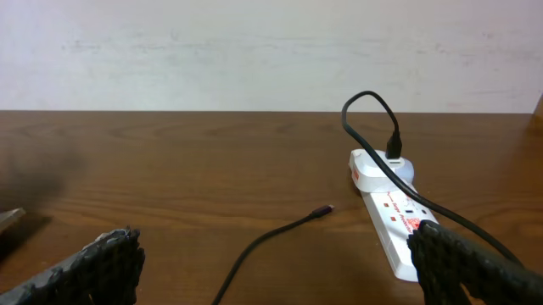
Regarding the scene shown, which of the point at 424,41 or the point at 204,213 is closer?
the point at 204,213

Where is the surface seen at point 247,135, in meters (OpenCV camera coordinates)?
(-0.040, -0.029, 0.518)

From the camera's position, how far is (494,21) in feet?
1.714

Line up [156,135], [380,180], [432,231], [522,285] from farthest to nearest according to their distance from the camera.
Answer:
[156,135], [380,180], [432,231], [522,285]

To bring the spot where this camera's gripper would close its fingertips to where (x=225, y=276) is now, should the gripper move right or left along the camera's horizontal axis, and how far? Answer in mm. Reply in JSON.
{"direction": "left", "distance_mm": 42}

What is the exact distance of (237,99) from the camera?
1.999 feet

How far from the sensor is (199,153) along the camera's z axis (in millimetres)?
463

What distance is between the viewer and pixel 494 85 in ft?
1.911

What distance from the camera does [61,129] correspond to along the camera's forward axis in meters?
0.545

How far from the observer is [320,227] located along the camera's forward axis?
32.2 cm

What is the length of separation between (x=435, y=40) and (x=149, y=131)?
592 millimetres

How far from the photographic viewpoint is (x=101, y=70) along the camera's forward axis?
57.7 centimetres

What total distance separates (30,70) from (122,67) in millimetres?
199

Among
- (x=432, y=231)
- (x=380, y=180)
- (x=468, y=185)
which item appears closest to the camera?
(x=432, y=231)

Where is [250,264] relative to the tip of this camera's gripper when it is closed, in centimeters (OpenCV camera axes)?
(-1.8, 8.0, 18.3)

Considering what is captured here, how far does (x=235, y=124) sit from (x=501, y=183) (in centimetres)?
45.0

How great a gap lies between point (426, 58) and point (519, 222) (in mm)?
360

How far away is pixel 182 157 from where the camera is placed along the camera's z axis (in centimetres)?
45.2

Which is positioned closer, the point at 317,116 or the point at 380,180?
the point at 380,180

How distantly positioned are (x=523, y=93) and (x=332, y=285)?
643 mm

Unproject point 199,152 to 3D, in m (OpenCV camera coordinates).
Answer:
(-0.117, 0.003, 0.466)

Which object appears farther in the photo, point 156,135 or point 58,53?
point 58,53

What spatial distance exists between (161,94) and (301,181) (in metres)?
0.388

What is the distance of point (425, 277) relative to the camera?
0.291 feet

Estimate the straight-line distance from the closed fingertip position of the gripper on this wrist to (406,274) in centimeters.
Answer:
22.5

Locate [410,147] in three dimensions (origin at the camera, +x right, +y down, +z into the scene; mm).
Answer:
(248, -6, 481)

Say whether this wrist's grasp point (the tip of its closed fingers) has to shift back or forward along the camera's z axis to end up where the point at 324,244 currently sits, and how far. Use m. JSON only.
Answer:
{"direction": "forward", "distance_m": 0.205}
